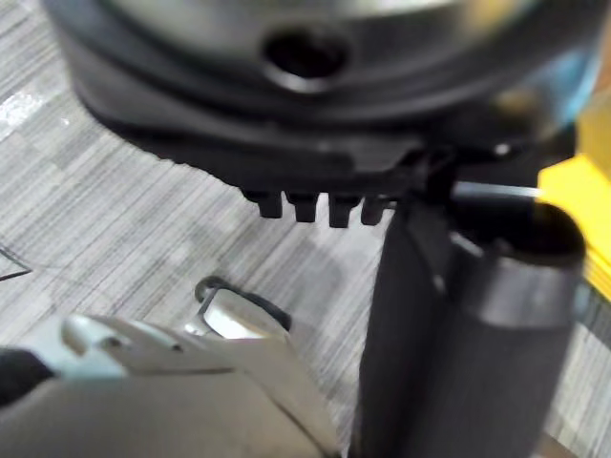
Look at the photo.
Question: Of point [48, 53] and point [116, 364], which sits deeper in the scene? Return JSON.
Answer: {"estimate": "point [48, 53]"}

Question: Of point [46, 211] and point [486, 120], which sits deeper in the scene? Return JSON.
Answer: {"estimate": "point [46, 211]"}

Question: Estimate the distance that separates point [131, 171] and point [116, 364]. Answer in m. Return JSON.
Answer: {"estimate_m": 0.578}

Question: How far into the scene is point [131, 171], counting from the camera (m)? Return JSON.
Answer: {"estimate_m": 0.561}

Question: What depth would a depth sensor at the camera report for point [365, 267] (m)? Return JSON.
Answer: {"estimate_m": 0.625}

Question: How far from the camera would you say point [188, 266] is (m)? Return JSON.
Answer: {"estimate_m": 0.565}

